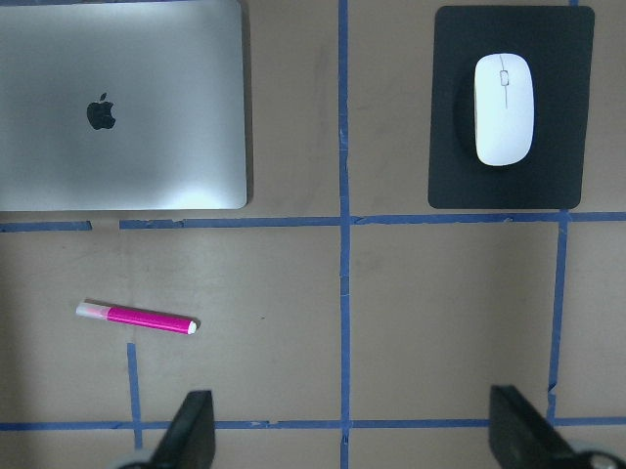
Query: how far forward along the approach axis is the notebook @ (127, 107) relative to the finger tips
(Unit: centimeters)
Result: 32.5
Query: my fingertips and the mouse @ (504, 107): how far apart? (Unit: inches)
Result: 15.0
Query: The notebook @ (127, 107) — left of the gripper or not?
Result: yes
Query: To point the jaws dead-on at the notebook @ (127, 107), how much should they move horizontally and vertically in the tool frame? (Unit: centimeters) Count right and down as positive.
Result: -20.9, -15.7
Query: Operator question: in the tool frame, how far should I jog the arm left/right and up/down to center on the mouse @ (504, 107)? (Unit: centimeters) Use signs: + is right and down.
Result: 17.1, -15.3
